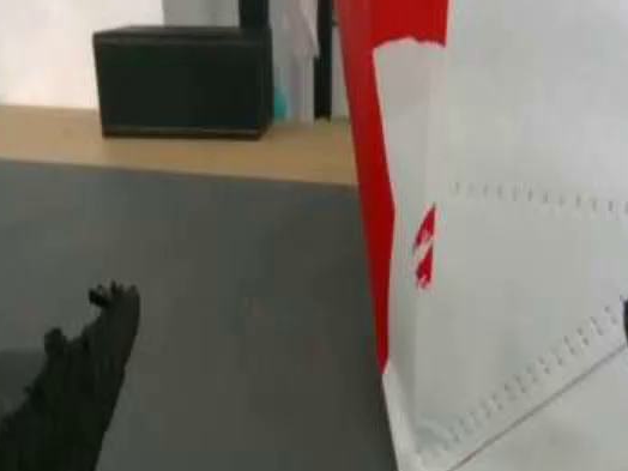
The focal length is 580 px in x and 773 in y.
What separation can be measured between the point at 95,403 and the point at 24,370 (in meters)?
0.02

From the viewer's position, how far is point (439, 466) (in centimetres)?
22.6

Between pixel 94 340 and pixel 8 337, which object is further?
pixel 8 337

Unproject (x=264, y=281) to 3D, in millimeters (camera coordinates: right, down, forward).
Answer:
(-34, 24, 409)

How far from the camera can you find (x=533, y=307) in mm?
201

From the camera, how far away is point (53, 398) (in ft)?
0.30

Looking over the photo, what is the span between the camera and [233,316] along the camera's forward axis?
1.208 ft

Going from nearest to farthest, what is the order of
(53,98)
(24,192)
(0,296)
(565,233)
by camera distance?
1. (565,233)
2. (0,296)
3. (24,192)
4. (53,98)

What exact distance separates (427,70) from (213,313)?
213 mm

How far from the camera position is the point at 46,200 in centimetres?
55.3

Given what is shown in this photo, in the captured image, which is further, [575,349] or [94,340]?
[575,349]

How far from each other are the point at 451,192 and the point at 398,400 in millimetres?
73

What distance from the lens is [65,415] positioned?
9.4 centimetres

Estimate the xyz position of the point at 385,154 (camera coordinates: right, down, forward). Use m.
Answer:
(0.029, -0.024, 0.238)

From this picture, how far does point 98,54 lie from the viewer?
73.9cm

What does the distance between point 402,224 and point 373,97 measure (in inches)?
1.65

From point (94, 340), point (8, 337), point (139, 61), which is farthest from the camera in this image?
point (139, 61)

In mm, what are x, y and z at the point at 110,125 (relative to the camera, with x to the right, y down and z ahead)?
(-256, -103, 761)

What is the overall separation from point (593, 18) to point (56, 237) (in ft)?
1.38

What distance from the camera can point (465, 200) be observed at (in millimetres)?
204

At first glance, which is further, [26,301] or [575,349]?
[26,301]

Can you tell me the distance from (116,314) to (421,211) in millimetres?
126

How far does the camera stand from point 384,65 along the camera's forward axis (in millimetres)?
225
